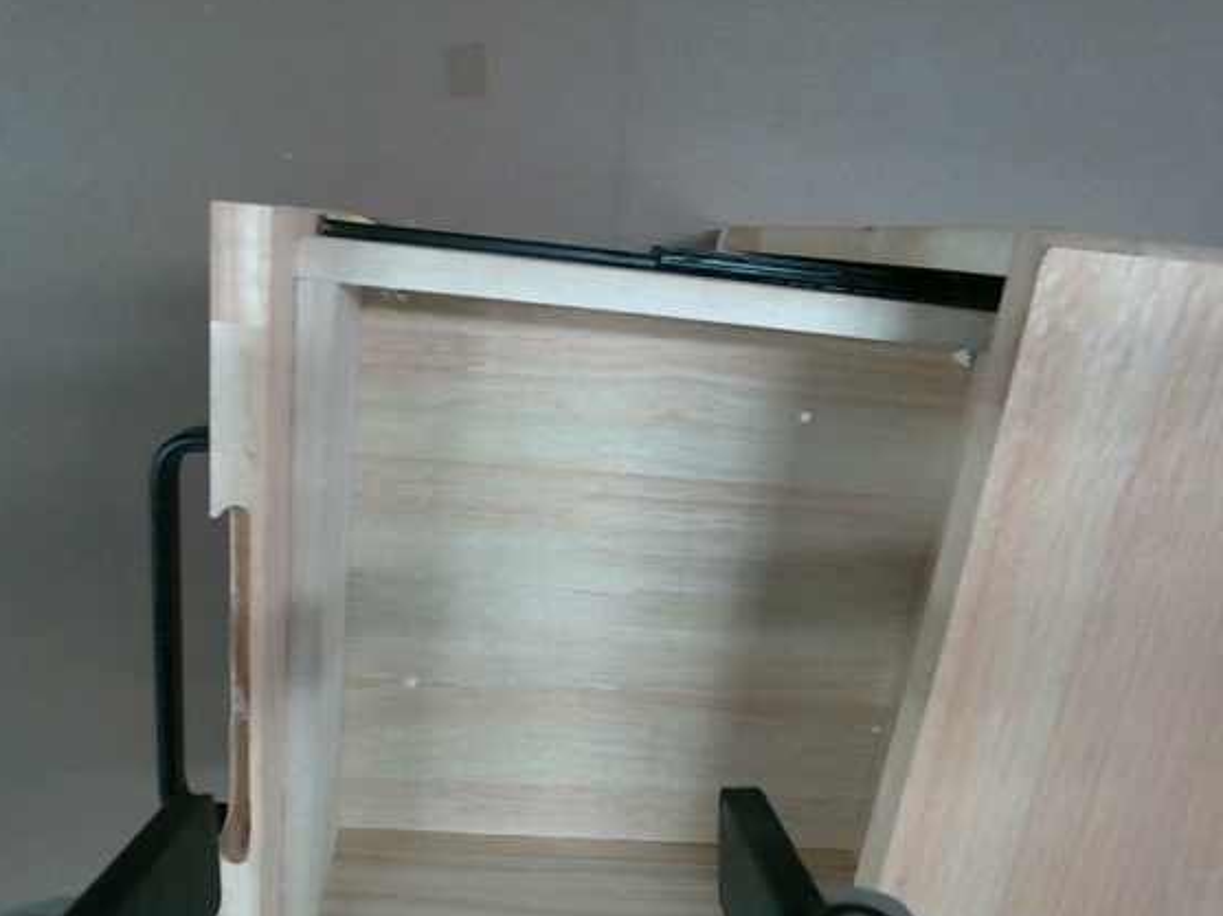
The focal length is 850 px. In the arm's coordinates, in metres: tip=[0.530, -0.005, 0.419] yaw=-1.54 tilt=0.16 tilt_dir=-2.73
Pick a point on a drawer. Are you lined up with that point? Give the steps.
Drawer: pixel (631, 611)
Where the gripper would land: (466, 466)
Error right in the image ≈ 0.072 m
Error up in the image ≈ -0.071 m
Image right, in the arm's axes = (cos(yaw), sin(yaw)) = (cos(-1.54), sin(-1.54)) = (0.031, -1.000)
Image up, in the arm's axes = (-sin(yaw), cos(yaw)) = (1.000, 0.031)
Move = error right · image right + error up · image up = 0.072 · (0.031, -1.000) + (-0.071) · (1.000, 0.031) = (-0.069, -0.074) m
New position = tip + move = (0.530, -0.005) + (-0.069, -0.074) = (0.461, -0.079) m
Length of the move = √((-0.069)² + (-0.074)²) = 0.101 m
Lined up (within 0.02 m)? 0.101 ≥ 0.02, so no
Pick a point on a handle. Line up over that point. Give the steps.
Handle: pixel (167, 611)
Where the gripper would land: (466, 466)
Error right in the image ≈ -0.112 m
Error up in the image ≈ -0.039 m
Image right, in the arm's axes = (cos(yaw), sin(yaw)) = (cos(-1.54), sin(-1.54)) = (0.031, -1.000)
Image up, in the arm's axes = (-sin(yaw), cos(yaw)) = (1.000, 0.031)
Move = error right · image right + error up · image up = -0.112 · (0.031, -1.000) + (-0.039) · (1.000, 0.031) = (-0.042, 0.111) m
New position = tip + move = (0.530, -0.005) + (-0.042, 0.111) = (0.488, 0.106) m
Length of the move = √((-0.042)² + 0.111²) = 0.119 m
Lined up before the move (within 0.02 m)? 0.119 ≥ 0.02, so no
